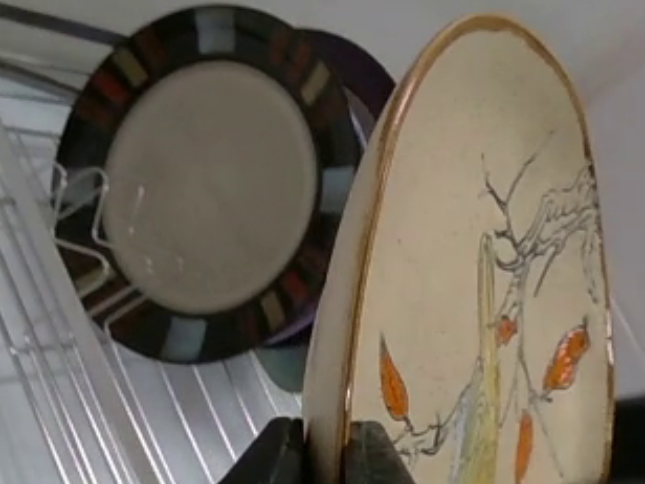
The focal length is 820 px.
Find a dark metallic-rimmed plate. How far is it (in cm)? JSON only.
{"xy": [195, 36], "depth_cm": 50.1}
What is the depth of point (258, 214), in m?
0.49
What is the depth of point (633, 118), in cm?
95.4
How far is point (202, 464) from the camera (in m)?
0.55
